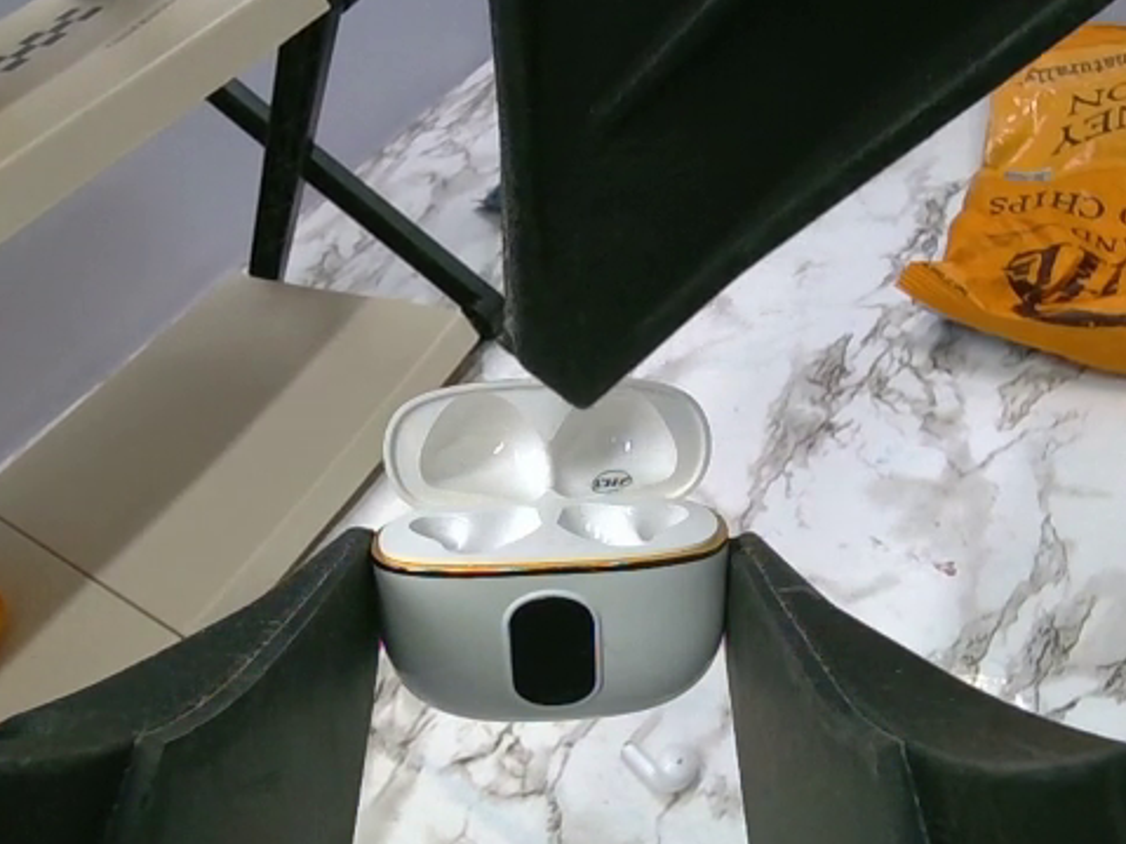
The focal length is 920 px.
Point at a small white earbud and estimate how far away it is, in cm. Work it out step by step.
Location: (671, 772)
Endpoints: (627, 763), (699, 773)
Size in pixels = sqrt((699 - 627)**2 + (773 - 763)**2) = 73 px
True size ~ 2.8 cm
Depth = focal length * true size / size in pixels = 920 * 2.8 / 73 = 35.3 cm
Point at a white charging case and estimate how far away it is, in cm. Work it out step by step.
Location: (551, 572)
Endpoints: (374, 551), (725, 551)
Size in pixels = 725 - 374 = 351 px
True size ~ 5.1 cm
Depth = focal length * true size / size in pixels = 920 * 5.1 / 351 = 13.4 cm
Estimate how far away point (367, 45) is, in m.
0.799
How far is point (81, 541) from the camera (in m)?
0.508
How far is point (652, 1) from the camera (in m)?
0.091
